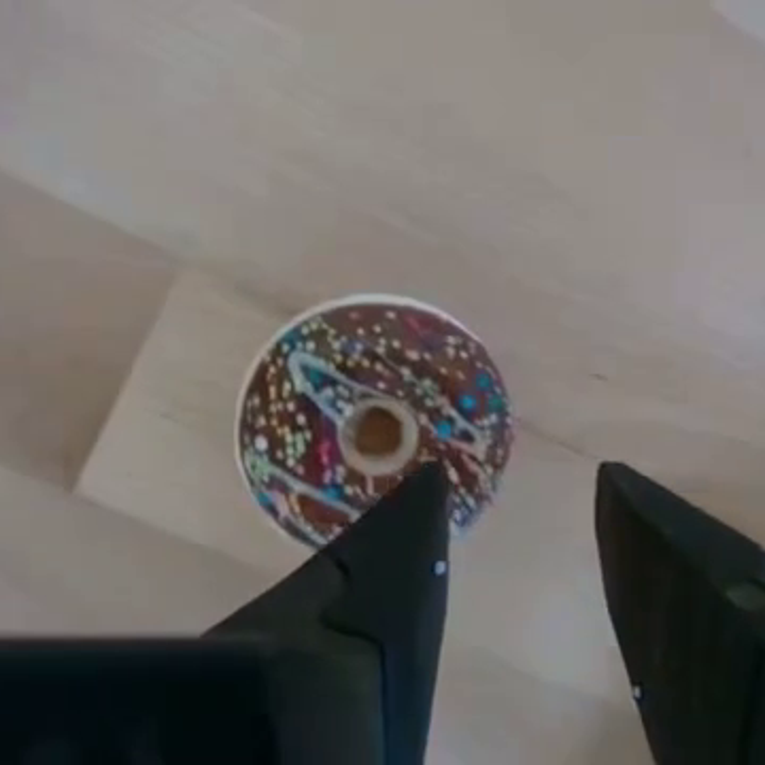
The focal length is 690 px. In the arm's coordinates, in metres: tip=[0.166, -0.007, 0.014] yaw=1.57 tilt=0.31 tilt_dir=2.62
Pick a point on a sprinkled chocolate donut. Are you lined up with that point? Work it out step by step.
Sprinkled chocolate donut: pixel (375, 400)
Where the gripper would land: (505, 467)
Gap right in the image ≈ -0.024 m
Gap up in the image ≈ 0.014 m
Image right, in the arm's axes = (cos(yaw), sin(yaw)) = (cos(1.57), sin(1.57)) = (0.001, 1.000)
Image up, in the arm's axes = (-sin(yaw), cos(yaw)) = (-1.000, 0.001)
Move = gap right × image right + gap up × image up = -0.024 × (0.001, 1.000) + 0.014 × (-1.000, 0.001) = (-0.014, -0.024) m
Goal = tip + move = (0.166, -0.007) + (-0.014, -0.024) = (0.152, -0.031) m
Distance to move = √((-0.014)² + (-0.024)²) = 0.028 m
Lined up (within 0.02 m)? 0.028 ≥ 0.02, so no
